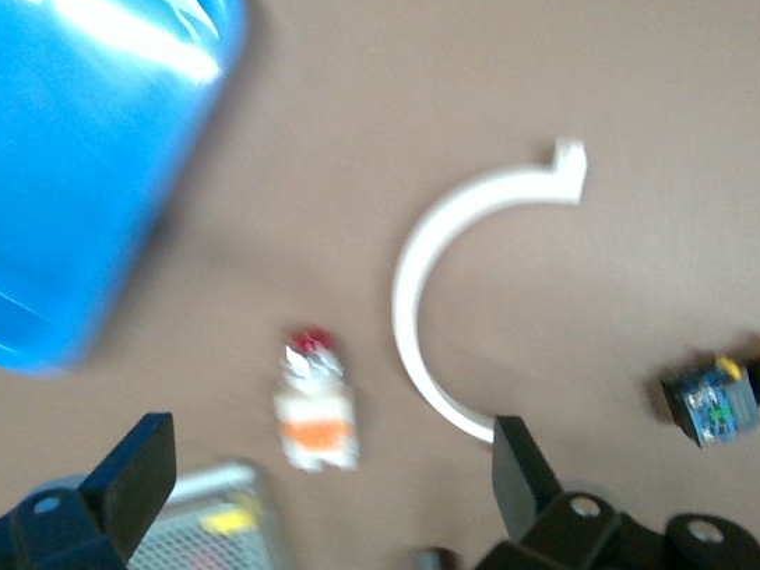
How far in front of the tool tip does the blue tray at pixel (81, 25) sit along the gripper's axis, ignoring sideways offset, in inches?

6.4

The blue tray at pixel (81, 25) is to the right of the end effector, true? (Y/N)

N

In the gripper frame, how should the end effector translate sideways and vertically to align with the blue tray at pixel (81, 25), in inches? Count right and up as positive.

[-6.1, 6.8]

